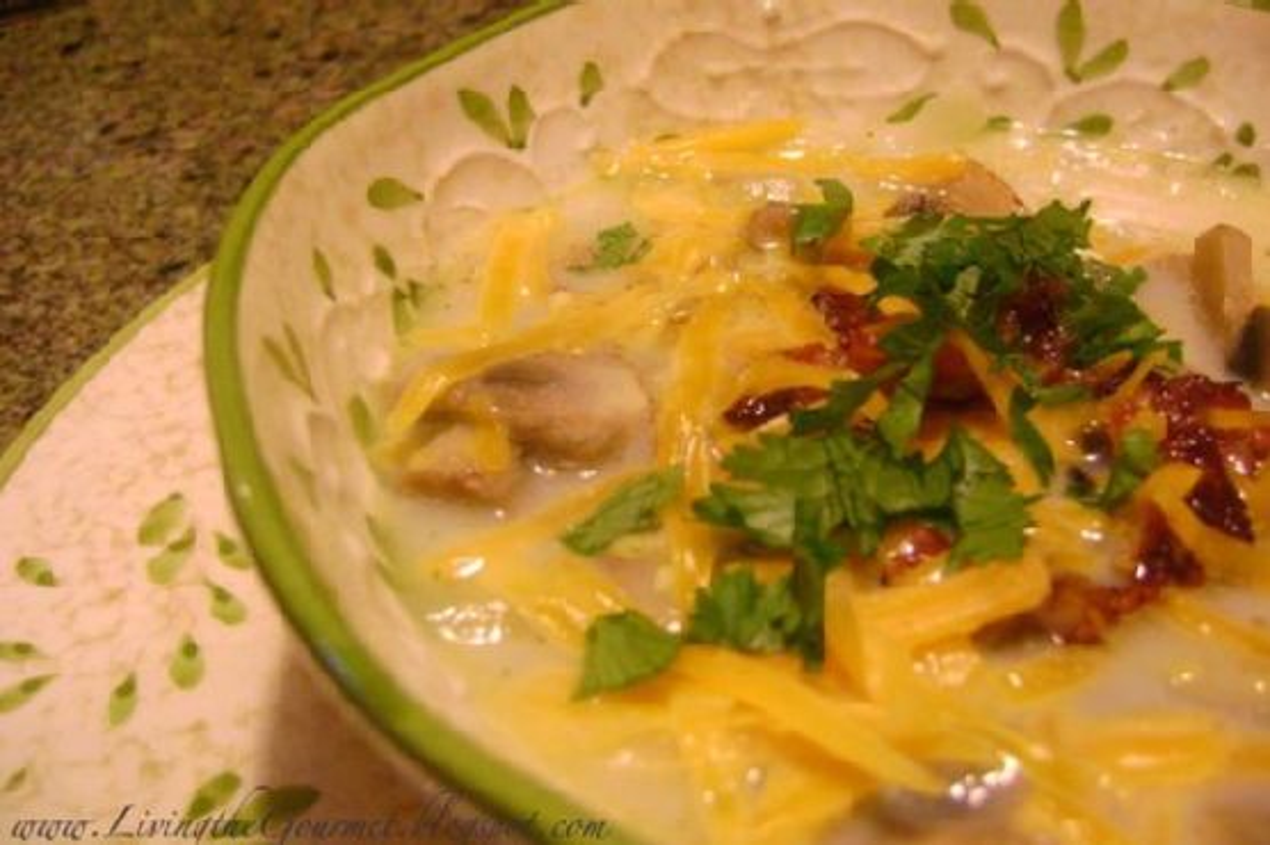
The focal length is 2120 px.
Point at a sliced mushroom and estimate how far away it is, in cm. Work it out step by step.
Pixel: (560, 405)
Endpoints: (446, 396), (647, 412)
Size in the image = sqrt((647 - 446)**2 + (412 - 396)**2) = 202 px
Actual size ~ 2.7 cm
Distance from the camera = focal length * actual size / size in the image = 2120 * 2.7 / 202 = 28.3 cm
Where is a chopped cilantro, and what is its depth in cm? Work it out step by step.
Pixel: (862, 503)
Endpoints: (695, 508), (1026, 499)
Size in the image = sqrt((1026 - 695)**2 + (508 - 499)**2) = 331 px
Actual size ~ 4.0 cm
Distance from the camera = focal length * actual size / size in the image = 2120 * 4.0 / 331 = 25.6 cm
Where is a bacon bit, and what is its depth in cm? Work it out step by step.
Pixel: (1204, 446)
Endpoints: (1182, 375), (1234, 537)
Size in the image = sqrt((1234 - 1182)**2 + (537 - 375)**2) = 170 px
Actual size ~ 2.2 cm
Distance from the camera = focal length * actual size / size in the image = 2120 * 2.2 / 170 = 27.4 cm
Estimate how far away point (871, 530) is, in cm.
25.4
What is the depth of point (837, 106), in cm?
35.6
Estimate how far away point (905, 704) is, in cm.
23.5
